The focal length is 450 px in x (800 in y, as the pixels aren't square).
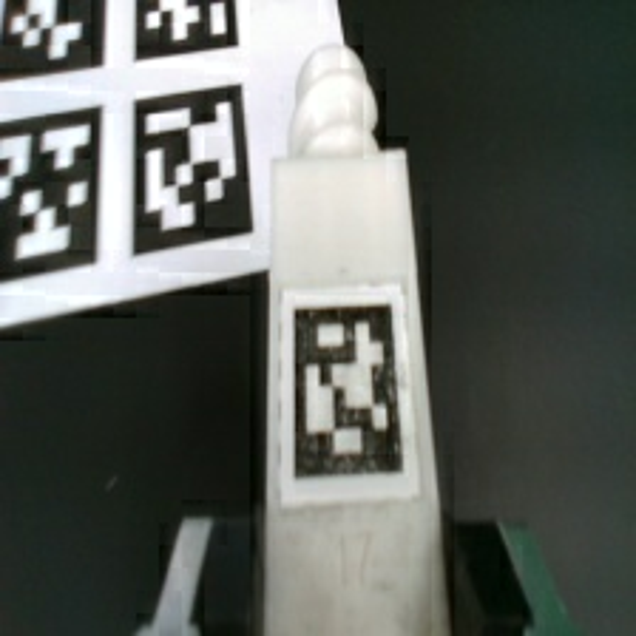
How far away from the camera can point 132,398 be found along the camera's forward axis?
0.158 meters

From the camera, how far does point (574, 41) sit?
0.222 meters

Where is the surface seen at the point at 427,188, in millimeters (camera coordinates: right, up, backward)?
(44, 30, -191)

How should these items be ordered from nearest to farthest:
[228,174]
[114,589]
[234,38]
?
[114,589], [228,174], [234,38]

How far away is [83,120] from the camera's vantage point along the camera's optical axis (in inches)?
7.54

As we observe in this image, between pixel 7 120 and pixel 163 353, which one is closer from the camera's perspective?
pixel 163 353

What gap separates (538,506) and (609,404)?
3.9 centimetres

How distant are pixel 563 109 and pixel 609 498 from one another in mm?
103

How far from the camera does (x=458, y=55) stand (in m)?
0.214

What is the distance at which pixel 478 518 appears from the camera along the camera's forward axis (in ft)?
0.498

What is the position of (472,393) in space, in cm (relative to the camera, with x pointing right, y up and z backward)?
(5.5, -1.7, -16.4)

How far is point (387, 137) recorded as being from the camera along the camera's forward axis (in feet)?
0.648

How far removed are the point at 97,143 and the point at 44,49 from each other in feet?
0.142

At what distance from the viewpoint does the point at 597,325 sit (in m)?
0.175

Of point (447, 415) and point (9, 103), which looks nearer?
point (447, 415)

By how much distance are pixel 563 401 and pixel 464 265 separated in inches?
1.79

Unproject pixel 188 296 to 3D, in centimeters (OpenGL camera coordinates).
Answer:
(-5.1, 0.3, -17.1)

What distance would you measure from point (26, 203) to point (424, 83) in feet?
0.560

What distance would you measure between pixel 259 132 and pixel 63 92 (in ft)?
0.281

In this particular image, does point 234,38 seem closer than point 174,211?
No

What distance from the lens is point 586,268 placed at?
182mm

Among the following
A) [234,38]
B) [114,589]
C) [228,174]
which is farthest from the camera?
[234,38]

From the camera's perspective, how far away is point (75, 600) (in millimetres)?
139
